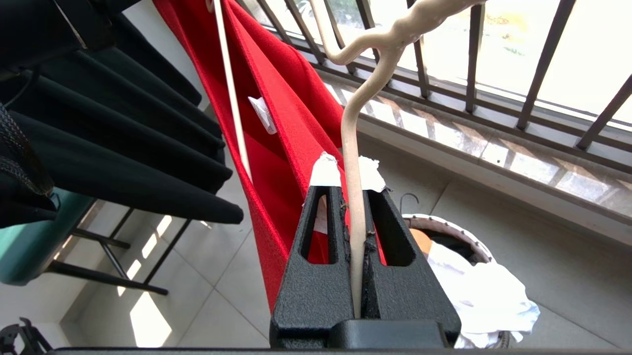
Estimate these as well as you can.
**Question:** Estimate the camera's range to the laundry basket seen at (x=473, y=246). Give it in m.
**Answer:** 0.755m

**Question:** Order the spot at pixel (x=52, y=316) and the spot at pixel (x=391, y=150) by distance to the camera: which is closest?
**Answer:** The spot at pixel (x=391, y=150)

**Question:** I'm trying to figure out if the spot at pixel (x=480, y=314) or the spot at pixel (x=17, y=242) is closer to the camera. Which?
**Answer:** The spot at pixel (x=480, y=314)

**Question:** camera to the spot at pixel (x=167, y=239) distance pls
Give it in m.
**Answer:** 1.613m

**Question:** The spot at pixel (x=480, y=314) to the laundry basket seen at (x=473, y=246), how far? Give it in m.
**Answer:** 0.158m

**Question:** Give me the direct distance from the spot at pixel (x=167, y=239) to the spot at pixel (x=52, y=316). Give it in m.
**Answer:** 0.745m

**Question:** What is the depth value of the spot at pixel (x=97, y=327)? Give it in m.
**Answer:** 1.609m

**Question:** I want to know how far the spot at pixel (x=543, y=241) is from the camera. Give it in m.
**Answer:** 0.959m

